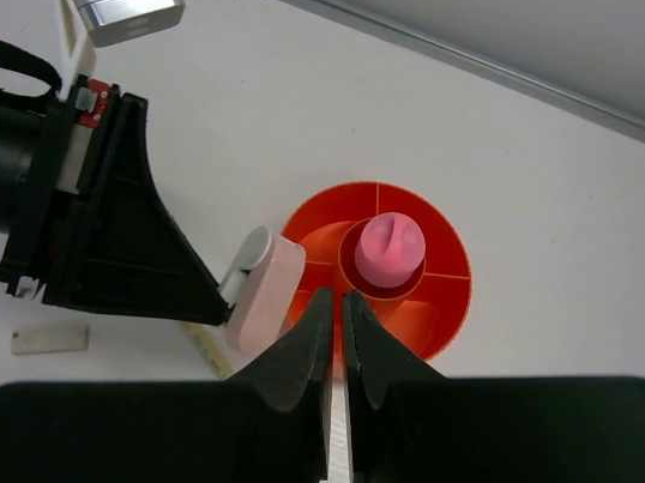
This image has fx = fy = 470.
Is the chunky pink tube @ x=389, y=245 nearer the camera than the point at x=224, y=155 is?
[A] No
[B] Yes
[B] Yes
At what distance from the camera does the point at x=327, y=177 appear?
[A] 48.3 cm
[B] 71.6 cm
[A] 48.3 cm
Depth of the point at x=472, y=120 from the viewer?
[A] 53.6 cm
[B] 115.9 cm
[A] 53.6 cm
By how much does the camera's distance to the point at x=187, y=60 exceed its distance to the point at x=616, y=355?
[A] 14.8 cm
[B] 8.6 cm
[B] 8.6 cm
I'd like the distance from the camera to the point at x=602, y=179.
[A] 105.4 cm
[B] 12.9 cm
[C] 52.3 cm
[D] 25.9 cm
[C] 52.3 cm
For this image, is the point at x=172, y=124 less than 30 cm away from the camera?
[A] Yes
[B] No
[B] No
